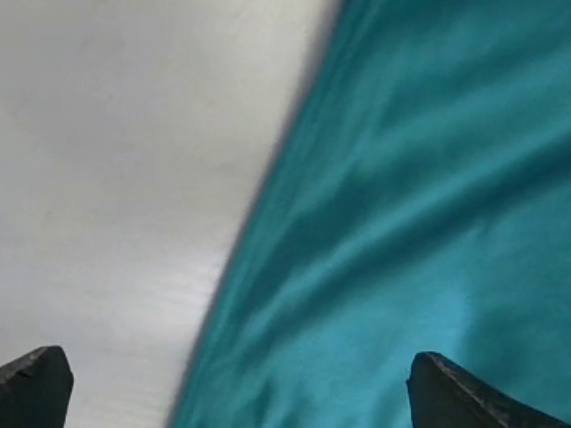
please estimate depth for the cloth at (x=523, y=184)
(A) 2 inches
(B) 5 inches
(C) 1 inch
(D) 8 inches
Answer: D
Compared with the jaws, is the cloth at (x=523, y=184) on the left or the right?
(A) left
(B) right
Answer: B
